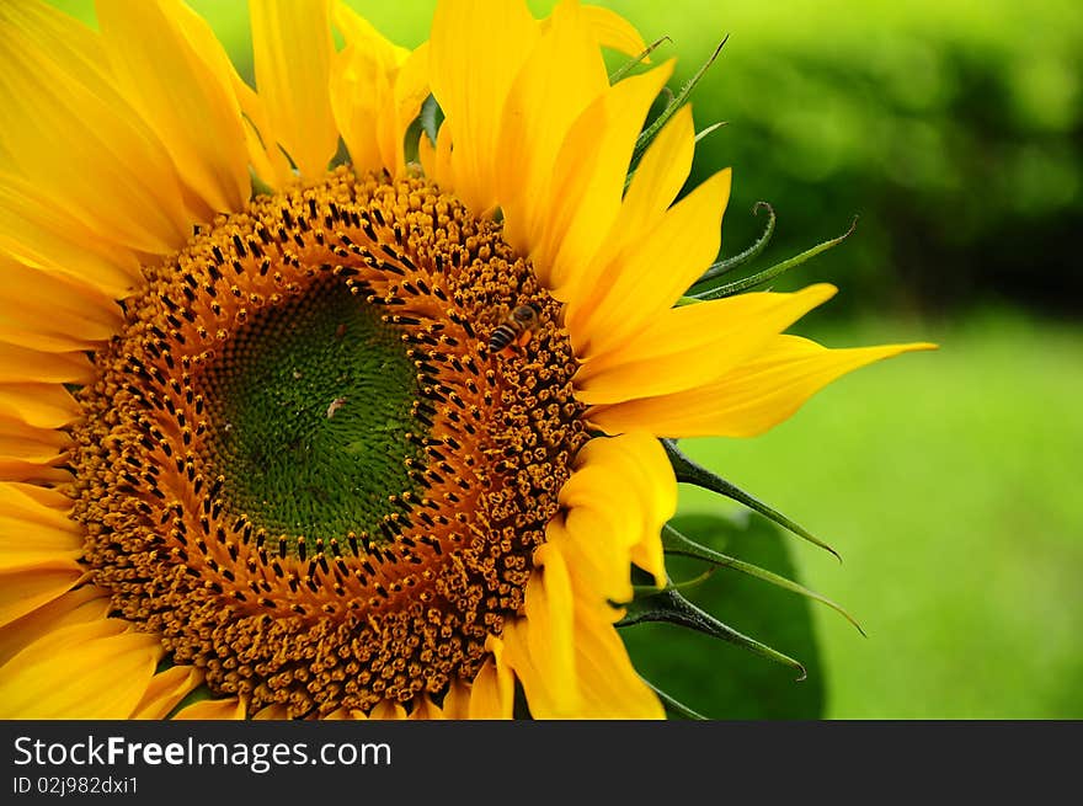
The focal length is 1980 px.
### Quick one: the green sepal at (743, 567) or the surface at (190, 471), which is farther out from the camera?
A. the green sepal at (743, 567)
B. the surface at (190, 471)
B

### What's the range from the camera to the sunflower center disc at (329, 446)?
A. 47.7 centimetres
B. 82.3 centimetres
A

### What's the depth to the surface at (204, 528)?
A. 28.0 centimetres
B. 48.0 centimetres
B

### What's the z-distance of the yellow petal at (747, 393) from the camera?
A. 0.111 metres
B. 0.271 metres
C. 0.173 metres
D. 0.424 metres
D

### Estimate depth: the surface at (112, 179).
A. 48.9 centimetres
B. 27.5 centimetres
A

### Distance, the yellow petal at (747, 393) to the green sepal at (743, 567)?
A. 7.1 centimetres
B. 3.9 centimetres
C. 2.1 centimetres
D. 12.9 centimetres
B

